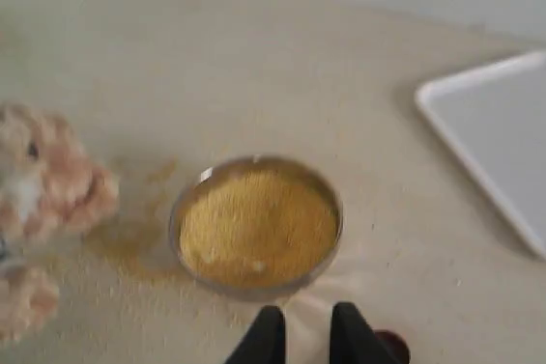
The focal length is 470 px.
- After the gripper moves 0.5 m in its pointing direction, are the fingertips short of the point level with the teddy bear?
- no
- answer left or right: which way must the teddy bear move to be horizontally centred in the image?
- right
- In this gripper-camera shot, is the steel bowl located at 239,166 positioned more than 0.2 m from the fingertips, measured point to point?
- yes
